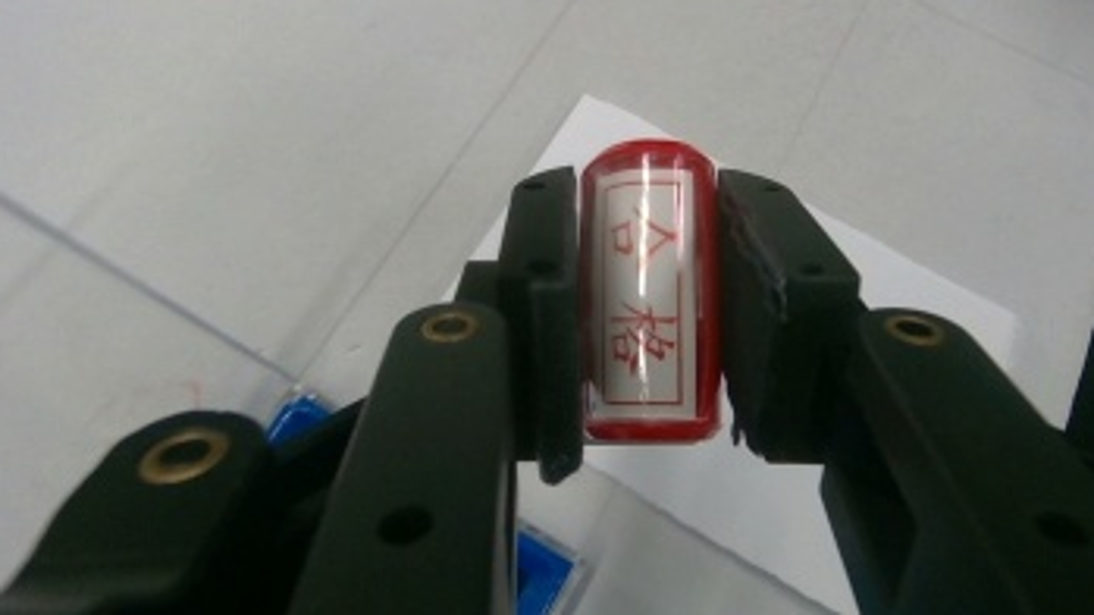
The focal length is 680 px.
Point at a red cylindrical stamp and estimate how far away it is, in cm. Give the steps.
Position in the image: (647, 183)
Edges: (646, 142), (652, 440)
Apparent size = √((652 - 646)² + (440 - 142)²) = 298 px
Real size ≈ 4.6 cm
Depth = focal length × real size / apparent size = 680 × 4.6 / 298 = 10.5 cm
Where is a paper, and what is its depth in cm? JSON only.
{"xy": [744, 500], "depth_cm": 18.5}
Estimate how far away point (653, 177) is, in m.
0.106
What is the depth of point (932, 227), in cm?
21.9
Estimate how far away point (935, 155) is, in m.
0.228
